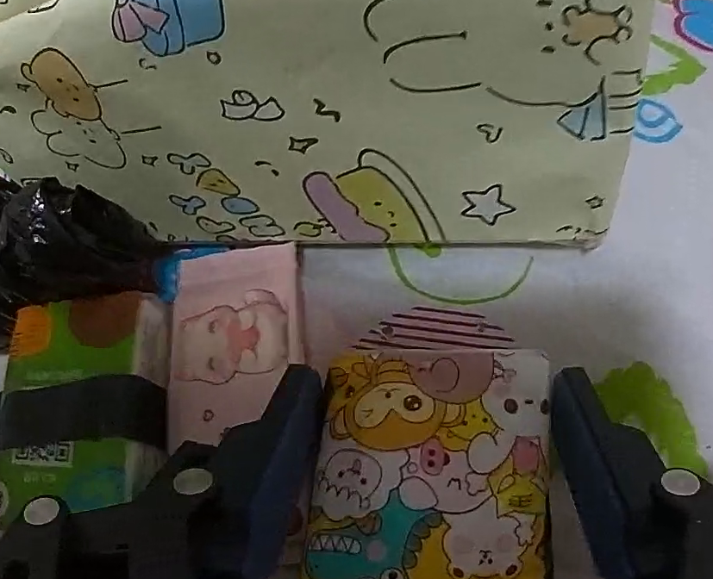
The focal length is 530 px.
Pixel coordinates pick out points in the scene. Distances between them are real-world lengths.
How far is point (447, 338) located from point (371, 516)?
6.0 centimetres

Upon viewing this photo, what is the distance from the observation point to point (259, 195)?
0.144 m

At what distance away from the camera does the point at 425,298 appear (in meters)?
0.152

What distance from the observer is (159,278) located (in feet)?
0.552

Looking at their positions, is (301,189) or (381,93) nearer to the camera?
(381,93)

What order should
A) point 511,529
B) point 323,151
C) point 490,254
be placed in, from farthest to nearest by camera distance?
point 490,254 → point 323,151 → point 511,529

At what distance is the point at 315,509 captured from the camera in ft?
0.342

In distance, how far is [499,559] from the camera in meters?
0.090

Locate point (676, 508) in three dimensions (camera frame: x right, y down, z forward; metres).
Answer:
(0.047, 0.035, 0.065)

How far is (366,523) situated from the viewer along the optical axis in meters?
0.099

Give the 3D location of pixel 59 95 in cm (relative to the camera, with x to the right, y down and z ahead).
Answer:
(-7.9, -4.7, 11.6)

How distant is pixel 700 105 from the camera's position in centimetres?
16.8

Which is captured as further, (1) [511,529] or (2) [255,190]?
(2) [255,190]

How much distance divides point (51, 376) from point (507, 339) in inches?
5.17

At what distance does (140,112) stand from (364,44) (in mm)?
60

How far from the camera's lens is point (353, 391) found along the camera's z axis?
114 millimetres

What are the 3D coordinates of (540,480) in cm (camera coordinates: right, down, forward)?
(3.6, 3.9, 9.7)

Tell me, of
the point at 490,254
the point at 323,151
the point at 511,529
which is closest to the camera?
the point at 511,529

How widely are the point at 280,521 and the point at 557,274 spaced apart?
103mm

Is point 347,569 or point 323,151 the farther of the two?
point 323,151

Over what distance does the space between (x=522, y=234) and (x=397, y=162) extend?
0.139 feet

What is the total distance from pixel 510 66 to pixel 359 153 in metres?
0.043

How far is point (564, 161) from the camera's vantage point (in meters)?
0.116
